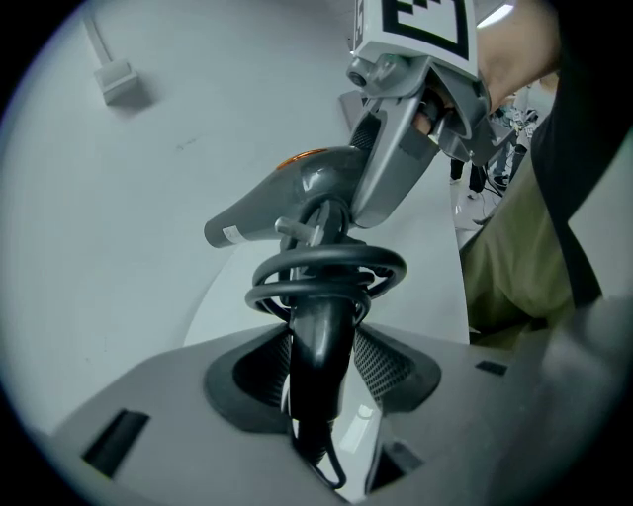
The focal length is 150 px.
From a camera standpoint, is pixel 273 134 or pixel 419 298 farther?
pixel 273 134

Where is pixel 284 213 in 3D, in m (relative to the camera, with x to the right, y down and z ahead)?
(-0.031, -0.034, 0.132)

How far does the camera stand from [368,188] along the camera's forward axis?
0.09 meters

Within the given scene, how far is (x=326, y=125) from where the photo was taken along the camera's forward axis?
73.8 cm

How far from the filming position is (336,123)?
0.82 m

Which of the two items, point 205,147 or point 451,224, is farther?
point 205,147

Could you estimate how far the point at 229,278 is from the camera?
0.35 m

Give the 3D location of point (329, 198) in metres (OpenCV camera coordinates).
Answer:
(0.009, -0.043, 0.116)

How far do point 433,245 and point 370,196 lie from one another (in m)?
0.20

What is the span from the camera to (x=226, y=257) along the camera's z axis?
41.0 cm

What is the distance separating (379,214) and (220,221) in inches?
6.92

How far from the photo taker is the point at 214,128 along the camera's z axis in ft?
0.98

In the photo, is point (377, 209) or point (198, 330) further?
point (198, 330)

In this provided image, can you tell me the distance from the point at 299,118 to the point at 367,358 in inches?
33.34

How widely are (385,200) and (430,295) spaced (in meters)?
0.16

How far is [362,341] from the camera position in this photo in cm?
9.4

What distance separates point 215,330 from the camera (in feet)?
0.86

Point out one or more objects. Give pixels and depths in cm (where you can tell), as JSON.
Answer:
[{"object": "black cord", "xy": [326, 273]}, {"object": "handle", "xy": [318, 355], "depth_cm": 8.7}]
